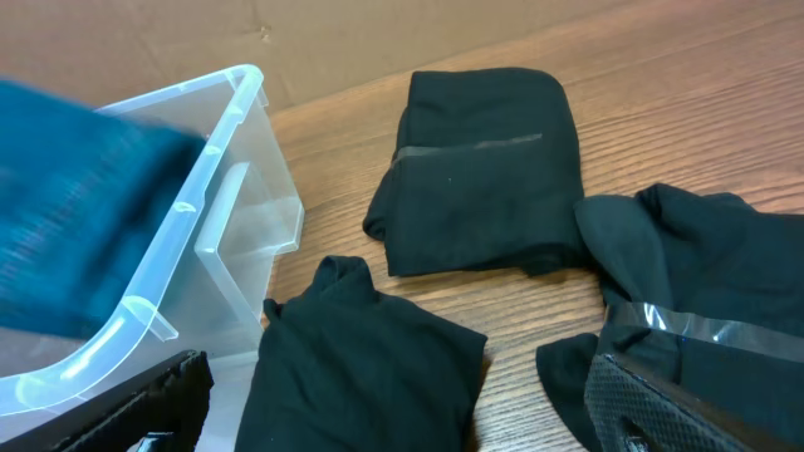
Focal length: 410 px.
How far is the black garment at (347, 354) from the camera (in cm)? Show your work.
True size ~ 12.5 cm
Endpoints: (259, 354), (481, 354)
Apparent size = 481 - 259 = 222 px
Depth = focal length * true size / apparent size = 410 * 12.5 / 222 = 23.1 cm
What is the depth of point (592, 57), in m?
0.472
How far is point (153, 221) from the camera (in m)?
0.264
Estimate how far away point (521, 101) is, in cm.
36.1
